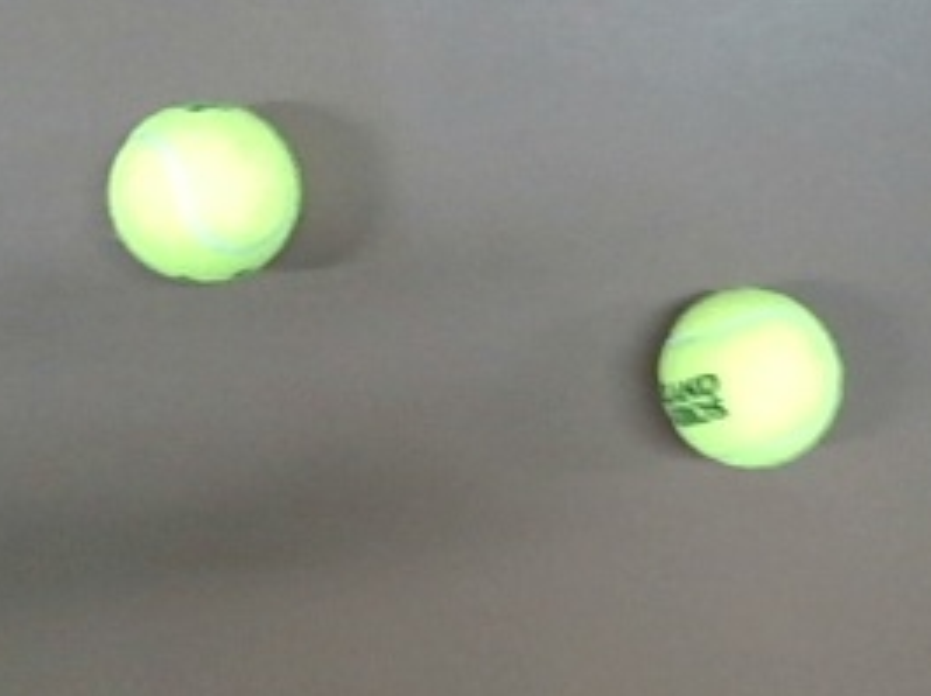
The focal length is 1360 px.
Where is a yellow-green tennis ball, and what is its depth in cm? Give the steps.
Position in the image: (204, 187)
Endpoints: (110, 194), (299, 194)
Apparent size = 299 − 110 = 189 px
Actual size ≈ 6.7 cm
Distance = focal length × actual size ÷ apparent size = 1360 × 6.7 ÷ 189 = 48.2 cm
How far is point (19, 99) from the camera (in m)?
0.531
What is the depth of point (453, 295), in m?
0.545
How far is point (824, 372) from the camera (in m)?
0.496
